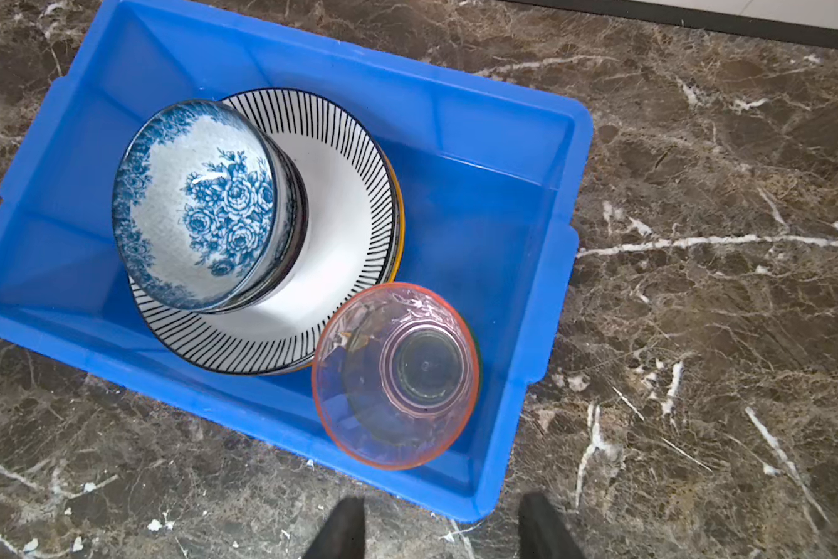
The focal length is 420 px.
Prompt: I need to know whether the blue plastic bin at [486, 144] is less than 200mm from the hand's fingertips.
Response: No

Prompt: What is the depth gap between the gripper fingertips and the blue floral bowl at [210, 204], along the approach direction only? Report lengths in mm. Tell me briefly.
Response: Looks like 227mm.

Prompt: Say whether the arm needs to shift left or right to align with the blue floral bowl. Answer in a sentence.
Response: I'd say left.

